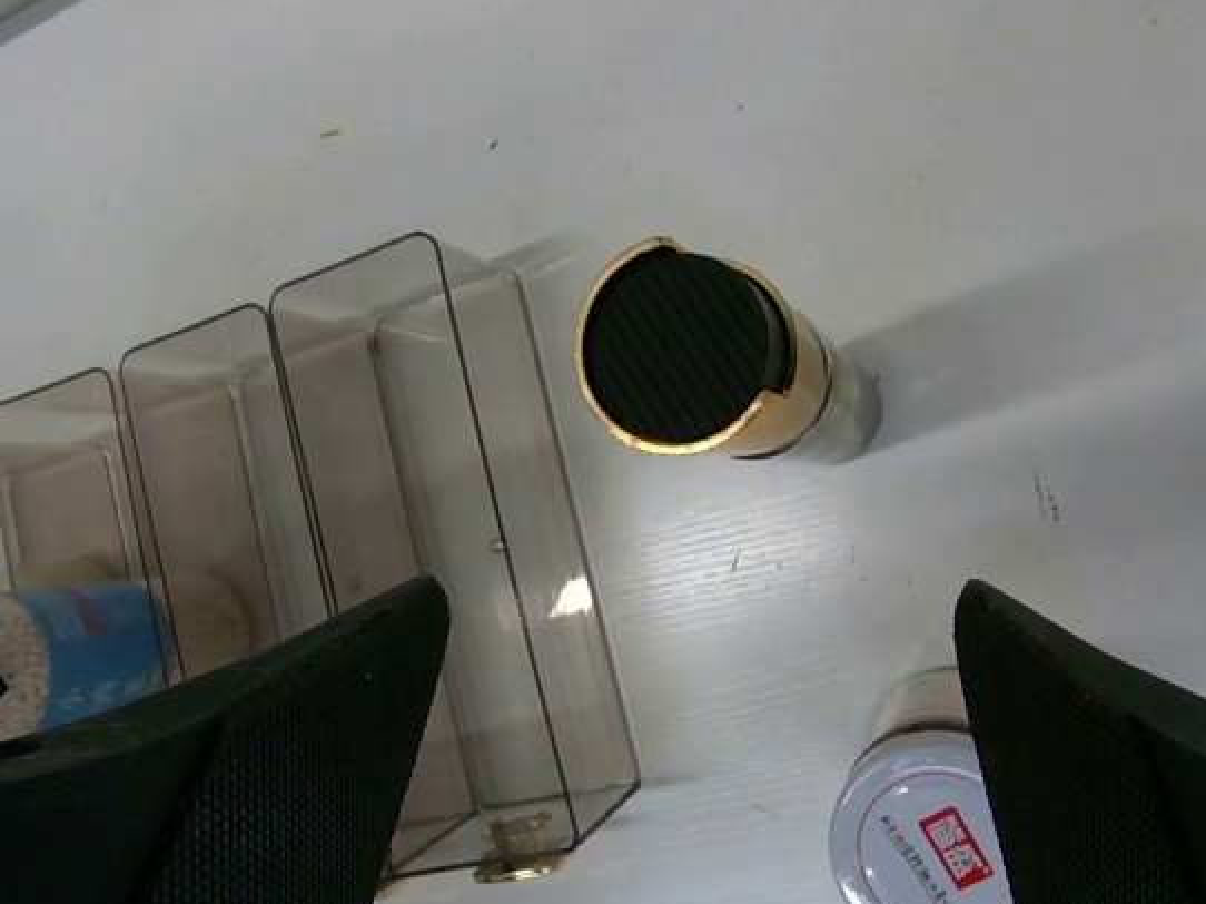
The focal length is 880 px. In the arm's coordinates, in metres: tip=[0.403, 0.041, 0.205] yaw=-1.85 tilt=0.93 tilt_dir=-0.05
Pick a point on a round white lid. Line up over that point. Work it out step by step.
Round white lid: pixel (917, 860)
Going straight down, the gripper lands at: (867, 546)
Offset right in the picture: about 0.028 m
Offset up in the picture: about -0.079 m
Picture right, in the arm's axes = (cos(yaw), sin(yaw)) = (cos(-1.85), sin(-1.85)) = (-0.276, -0.961)
Picture up, in the arm's axes = (-sin(yaw), cos(yaw)) = (0.961, -0.276)
Move = offset right * picture right + offset up * picture up = 0.028 * (-0.276, -0.961) + (-0.079) * (0.961, -0.276) = (-0.084, -0.005) m
Goal = tip + move = (0.403, 0.041) + (-0.084, -0.005) = (0.319, 0.036) m
Distance to move = sqrt((-0.084)^2 + (-0.005)^2) = 0.084 m
Lined up before the move (within 0.02 m)? 0.084 >= 0.02, so no
